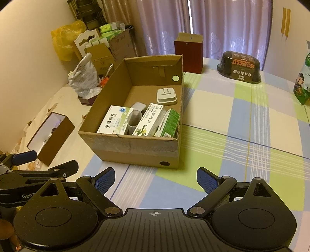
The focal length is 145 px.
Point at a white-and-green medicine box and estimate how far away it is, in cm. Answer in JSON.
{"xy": [150, 120], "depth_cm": 33.6}
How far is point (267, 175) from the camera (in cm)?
27.8
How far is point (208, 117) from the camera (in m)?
0.419
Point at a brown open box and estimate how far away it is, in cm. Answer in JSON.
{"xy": [51, 138], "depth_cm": 73.5}
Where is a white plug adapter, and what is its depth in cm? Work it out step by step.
Pixel: (166, 95)
Edges: (156, 98), (176, 95)
Size in the image = √((176 - 156)² + (98 - 95)²) = 20 px
Real size ≈ 6.2 cm
Distance = focal length × real size / size in the image = 145 × 6.2 / 20 = 45.0 cm
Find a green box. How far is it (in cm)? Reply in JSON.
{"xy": [170, 123], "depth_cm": 32.3}
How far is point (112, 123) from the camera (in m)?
0.365
